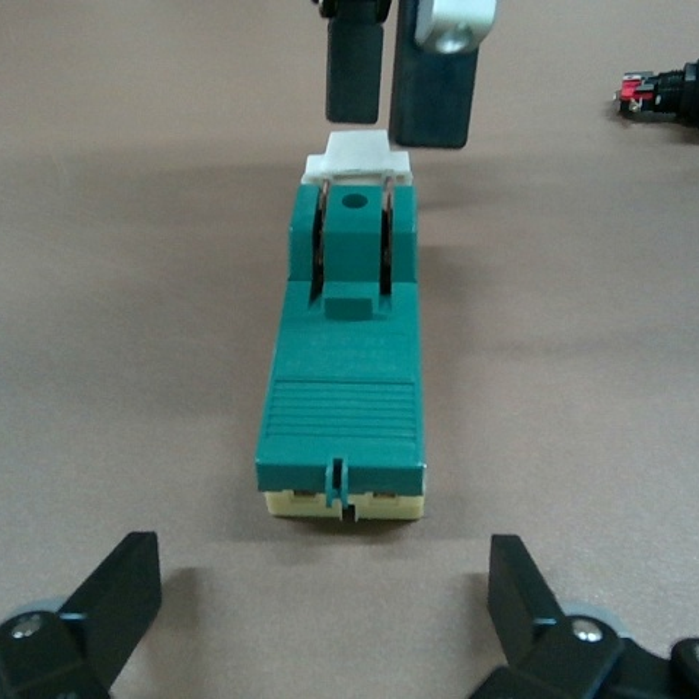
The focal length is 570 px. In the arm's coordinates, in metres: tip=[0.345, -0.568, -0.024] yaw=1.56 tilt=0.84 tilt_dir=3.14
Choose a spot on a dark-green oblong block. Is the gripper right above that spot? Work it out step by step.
Dark-green oblong block: at (344, 366)
Where the gripper would land: (324, 569)
Offset right in the picture ≈ 0.007 m
Offset up in the picture ≈ 0.042 m
Picture right, in the arm's axes = (cos(yaw), sin(yaw)) = (cos(1.56), sin(1.56)) = (0.011, 1.000)
Picture up, in the arm's axes = (-sin(yaw), cos(yaw)) = (-1.000, 0.011)
Move = offset right × picture right + offset up × picture up = 0.007 × (0.011, 1.000) + 0.042 × (-1.000, 0.011) = (-0.042, 0.007) m
Goal = tip + move = (0.345, -0.568) + (-0.042, 0.007) = (0.303, -0.561) m
Length of the move = √((-0.042)² + 0.007²) = 0.043 m
Lined up (within 0.02 m)? 0.043 ≥ 0.02, so no
